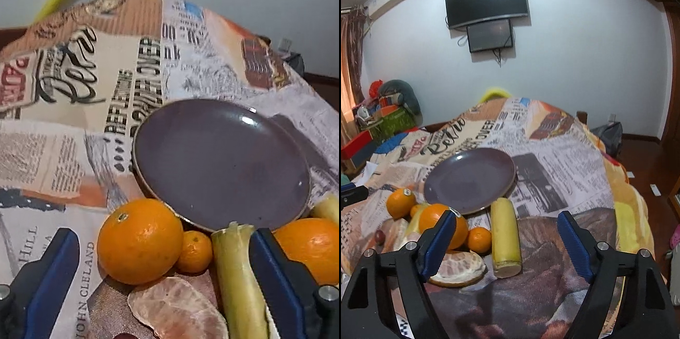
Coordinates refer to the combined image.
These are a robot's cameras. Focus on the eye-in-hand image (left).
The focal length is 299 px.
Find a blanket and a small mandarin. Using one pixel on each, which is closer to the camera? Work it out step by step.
Blanket: at (10, 154), depth ≈ 26.5 cm
Small mandarin: at (195, 252), depth ≈ 21.1 cm
Compare the depths: 21.1 < 26.5
Closer to the camera: small mandarin
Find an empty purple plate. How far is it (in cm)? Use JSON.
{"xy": [220, 164], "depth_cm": 31.6}
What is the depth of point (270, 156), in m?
0.33
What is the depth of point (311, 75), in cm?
197.6
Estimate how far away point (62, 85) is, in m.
0.40
